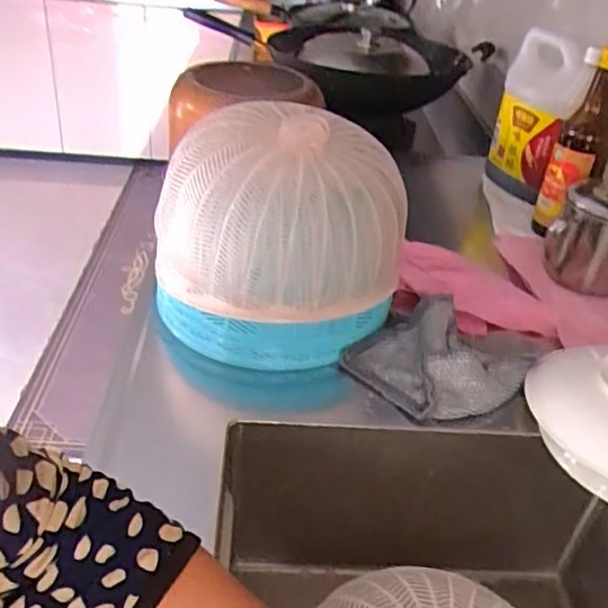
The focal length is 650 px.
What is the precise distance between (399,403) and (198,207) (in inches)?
9.85

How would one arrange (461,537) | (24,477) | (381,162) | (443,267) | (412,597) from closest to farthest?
(24,477)
(412,597)
(381,162)
(461,537)
(443,267)

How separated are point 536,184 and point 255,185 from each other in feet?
1.819

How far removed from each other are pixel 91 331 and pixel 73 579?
75.08 inches

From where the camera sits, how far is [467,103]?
58.11 inches

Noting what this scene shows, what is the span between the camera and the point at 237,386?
63.2 cm

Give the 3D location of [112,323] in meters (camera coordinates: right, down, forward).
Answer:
(-0.632, 0.065, 2.141)

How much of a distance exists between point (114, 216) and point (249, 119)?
2.212m

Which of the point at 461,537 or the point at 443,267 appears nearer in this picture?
the point at 461,537

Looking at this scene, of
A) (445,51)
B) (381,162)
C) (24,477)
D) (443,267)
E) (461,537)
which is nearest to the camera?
(24,477)

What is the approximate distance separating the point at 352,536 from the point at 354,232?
1.004 ft

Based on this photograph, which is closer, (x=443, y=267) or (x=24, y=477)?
(x=24, y=477)

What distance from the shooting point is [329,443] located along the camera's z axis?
1.870 feet

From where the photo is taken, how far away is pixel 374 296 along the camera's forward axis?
61.0 centimetres

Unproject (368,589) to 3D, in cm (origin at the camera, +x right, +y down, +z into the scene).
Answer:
(5.3, 23.2, 52.8)

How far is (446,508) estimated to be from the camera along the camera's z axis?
2.100 ft

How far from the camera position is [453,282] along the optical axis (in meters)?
0.744

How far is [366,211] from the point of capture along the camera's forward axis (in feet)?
1.889

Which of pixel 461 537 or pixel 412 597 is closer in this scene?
pixel 412 597

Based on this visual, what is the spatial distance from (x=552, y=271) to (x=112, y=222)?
2.142 metres

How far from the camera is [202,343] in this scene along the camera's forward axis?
0.618 m

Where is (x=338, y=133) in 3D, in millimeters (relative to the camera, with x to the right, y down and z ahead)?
(33, -164, 626)

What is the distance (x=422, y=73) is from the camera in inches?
50.73
